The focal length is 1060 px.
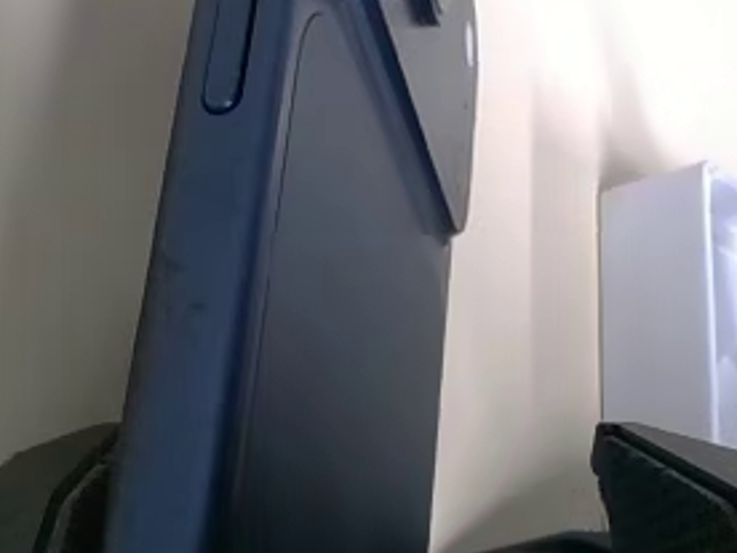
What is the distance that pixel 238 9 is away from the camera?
3.35 inches

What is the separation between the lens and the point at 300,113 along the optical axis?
87 millimetres

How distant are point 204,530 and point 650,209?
15.3 centimetres

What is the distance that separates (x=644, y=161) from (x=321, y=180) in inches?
5.89

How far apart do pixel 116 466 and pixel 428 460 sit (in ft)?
0.235

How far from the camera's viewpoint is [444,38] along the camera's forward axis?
135 mm

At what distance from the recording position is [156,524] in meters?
0.068

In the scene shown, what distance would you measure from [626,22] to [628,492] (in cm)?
15.6

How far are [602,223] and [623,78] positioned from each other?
0.036 metres

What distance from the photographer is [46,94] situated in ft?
0.372

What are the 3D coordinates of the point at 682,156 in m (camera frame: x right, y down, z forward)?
(0.068, -0.026, 0.242)

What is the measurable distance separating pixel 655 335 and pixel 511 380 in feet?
0.114

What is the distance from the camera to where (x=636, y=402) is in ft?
0.637

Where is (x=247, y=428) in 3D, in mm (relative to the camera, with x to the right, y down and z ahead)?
(-9, 11, 74)

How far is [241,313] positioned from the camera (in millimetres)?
76

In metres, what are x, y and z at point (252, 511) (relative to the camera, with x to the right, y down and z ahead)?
(-0.008, 0.017, 0.075)

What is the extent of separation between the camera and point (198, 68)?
0.276ft

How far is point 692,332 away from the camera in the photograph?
0.192m
